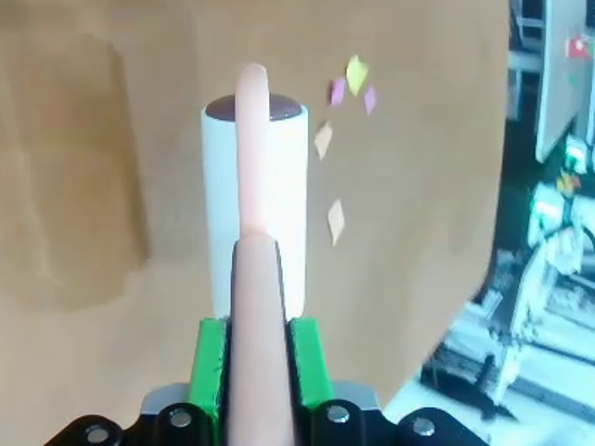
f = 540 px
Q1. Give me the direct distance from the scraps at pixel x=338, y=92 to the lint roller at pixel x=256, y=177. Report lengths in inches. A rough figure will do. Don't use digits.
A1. Ten inches

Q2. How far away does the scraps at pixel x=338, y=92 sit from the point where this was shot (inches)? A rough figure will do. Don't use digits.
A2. Sixteen inches

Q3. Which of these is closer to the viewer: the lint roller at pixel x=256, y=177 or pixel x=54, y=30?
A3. The lint roller at pixel x=256, y=177

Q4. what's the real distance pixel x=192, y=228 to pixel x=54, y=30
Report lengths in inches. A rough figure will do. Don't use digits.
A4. Five inches

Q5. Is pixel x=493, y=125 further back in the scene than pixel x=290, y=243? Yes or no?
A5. Yes

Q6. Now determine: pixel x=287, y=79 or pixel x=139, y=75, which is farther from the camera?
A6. Pixel x=287, y=79

